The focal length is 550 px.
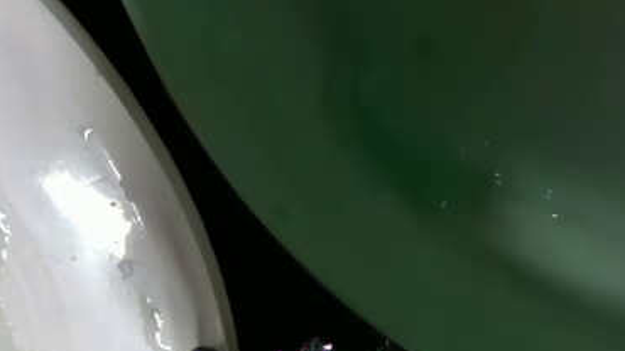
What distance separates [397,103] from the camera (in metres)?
0.083

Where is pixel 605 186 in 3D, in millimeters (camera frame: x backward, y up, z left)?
(-87, -2, -42)

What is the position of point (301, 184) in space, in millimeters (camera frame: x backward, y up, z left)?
(-84, -1, 2)

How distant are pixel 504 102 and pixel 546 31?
0.034 ft

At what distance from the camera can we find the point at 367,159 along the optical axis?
8.5 centimetres

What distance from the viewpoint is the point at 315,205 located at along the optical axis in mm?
84

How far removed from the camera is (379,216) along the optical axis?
0.283ft

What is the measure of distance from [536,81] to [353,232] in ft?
0.107

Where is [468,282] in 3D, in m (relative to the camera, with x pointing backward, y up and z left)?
(-0.090, -0.017, -0.024)

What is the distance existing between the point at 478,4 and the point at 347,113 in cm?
2.2

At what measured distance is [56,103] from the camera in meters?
0.082

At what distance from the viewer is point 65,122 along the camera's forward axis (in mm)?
83

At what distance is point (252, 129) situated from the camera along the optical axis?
0.269 feet

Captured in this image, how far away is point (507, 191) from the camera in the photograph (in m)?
0.087

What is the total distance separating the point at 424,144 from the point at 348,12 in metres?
0.022

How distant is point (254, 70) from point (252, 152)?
1.2 cm

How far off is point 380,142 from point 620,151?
0.033 metres

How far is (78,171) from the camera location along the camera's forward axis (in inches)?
3.32
